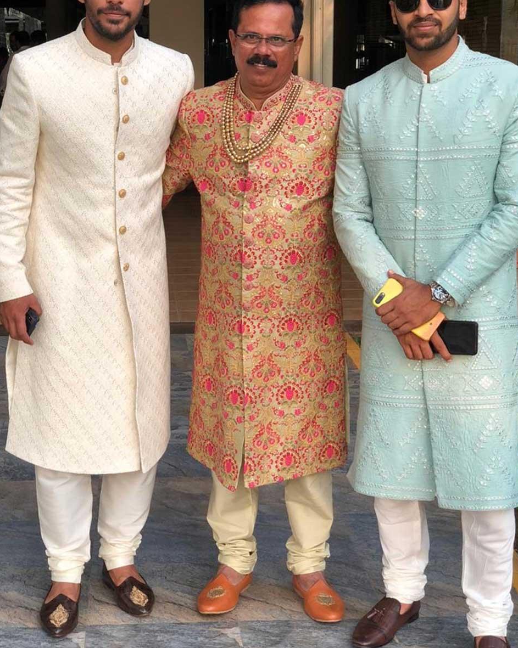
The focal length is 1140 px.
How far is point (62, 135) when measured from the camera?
2845mm

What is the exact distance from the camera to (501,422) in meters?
2.73

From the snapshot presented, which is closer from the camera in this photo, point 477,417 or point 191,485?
point 477,417

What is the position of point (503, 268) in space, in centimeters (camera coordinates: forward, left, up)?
(270, -58, 13)

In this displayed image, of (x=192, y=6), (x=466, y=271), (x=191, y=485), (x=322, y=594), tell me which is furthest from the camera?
(x=192, y=6)

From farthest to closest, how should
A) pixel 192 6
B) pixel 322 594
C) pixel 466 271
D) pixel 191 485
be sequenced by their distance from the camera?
pixel 192 6
pixel 191 485
pixel 322 594
pixel 466 271

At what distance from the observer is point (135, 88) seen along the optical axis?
2877 mm

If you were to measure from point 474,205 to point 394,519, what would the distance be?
825 mm

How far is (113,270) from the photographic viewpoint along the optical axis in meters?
2.94

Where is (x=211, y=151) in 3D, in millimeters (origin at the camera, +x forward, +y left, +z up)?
(2913, 121, 443)

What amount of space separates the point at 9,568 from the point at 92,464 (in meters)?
0.59

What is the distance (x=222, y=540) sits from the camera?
3.17m

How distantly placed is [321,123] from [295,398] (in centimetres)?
72

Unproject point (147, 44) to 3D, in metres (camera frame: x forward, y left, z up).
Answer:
(2.96, 0.29, 0.73)

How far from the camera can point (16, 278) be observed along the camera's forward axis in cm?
289

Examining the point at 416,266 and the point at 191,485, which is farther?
the point at 191,485

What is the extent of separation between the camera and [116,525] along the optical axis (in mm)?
3160

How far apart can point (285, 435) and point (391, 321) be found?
0.50m

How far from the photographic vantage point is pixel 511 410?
2.75 meters

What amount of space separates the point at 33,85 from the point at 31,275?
493mm

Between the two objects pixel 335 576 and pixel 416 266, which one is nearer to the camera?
pixel 416 266

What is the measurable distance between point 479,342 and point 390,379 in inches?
9.5

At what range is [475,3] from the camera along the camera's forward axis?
8.78 metres
